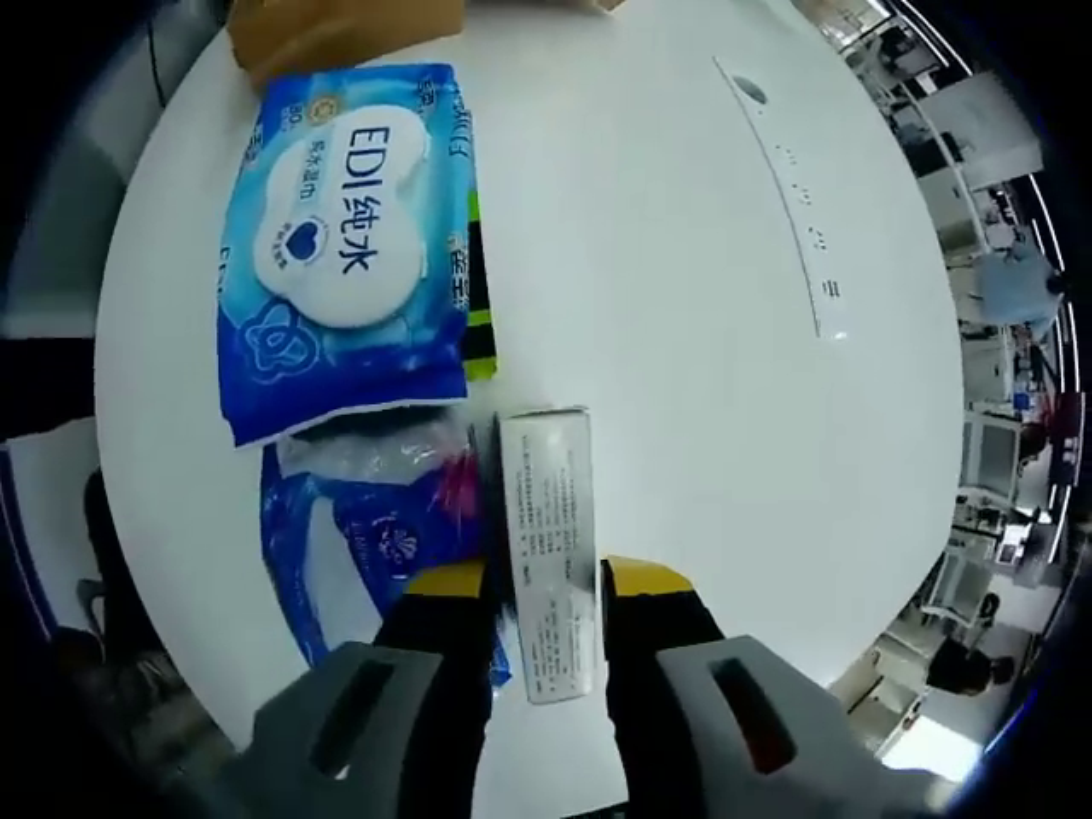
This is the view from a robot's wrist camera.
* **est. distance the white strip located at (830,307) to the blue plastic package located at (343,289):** 31 centimetres
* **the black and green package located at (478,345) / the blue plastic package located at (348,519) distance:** 9 centimetres
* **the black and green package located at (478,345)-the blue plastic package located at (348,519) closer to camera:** The blue plastic package
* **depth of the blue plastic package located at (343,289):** 11 centimetres
